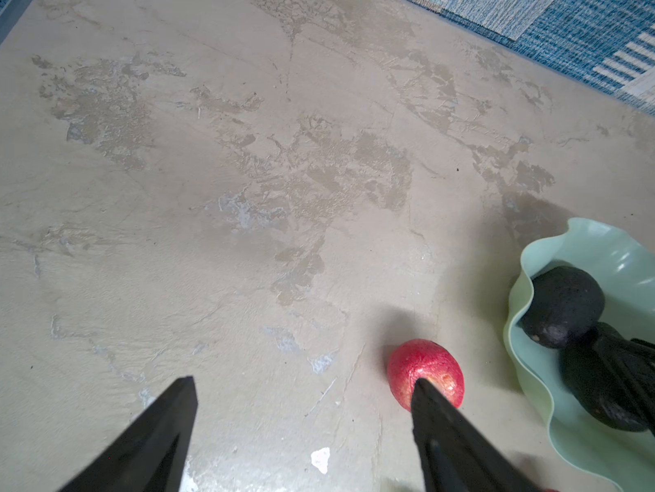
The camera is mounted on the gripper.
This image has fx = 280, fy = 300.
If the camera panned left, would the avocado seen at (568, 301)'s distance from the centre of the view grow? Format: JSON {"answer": "yes"}
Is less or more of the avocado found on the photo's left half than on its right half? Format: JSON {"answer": "less"}
